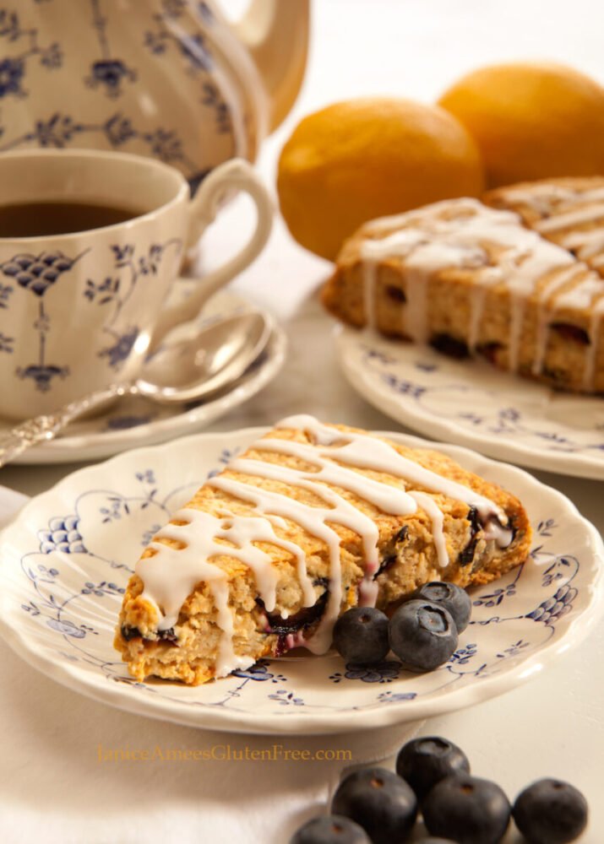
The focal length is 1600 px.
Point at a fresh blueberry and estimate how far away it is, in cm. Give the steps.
Position in the image: (429, 763)
Endpoints: (396, 771), (465, 754)
Size in pixels = √((465 - 396)² + (771 - 754)²) = 71 px
True size ≈ 1.5 cm
Depth = focal length · true size / size in pixels = 1600 · 1.5 / 71 = 33.8 cm
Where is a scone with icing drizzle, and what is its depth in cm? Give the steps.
Position in the image: (307, 548)
Endpoints: (122, 615), (493, 484)
Size in pixels = √((493 - 122)² + (615 - 484)²) = 393 px
True size ≈ 9.3 cm
Depth = focal length · true size / size in pixels = 1600 · 9.3 / 393 = 37.9 cm
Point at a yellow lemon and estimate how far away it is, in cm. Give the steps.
Position in the image: (370, 167)
Endpoints: (279, 196), (470, 137)
Size in pixels = √((470 - 279)² + (196 - 137)²) = 200 px
True size ≈ 7.0 cm
Depth = focal length · true size / size in pixels = 1600 · 7.0 / 200 = 56.0 cm
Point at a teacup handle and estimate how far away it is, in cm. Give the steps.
Position in the image: (198, 226)
Endpoints: (151, 349), (251, 165)
Size in pixels = √((251 - 151)² + (349 - 165)²) = 209 px
True size ≈ 6.7 cm
Depth = focal length · true size / size in pixels = 1600 · 6.7 / 209 = 51.3 cm
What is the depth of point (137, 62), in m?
0.527
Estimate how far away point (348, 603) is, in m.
0.377
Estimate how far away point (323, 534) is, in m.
0.374
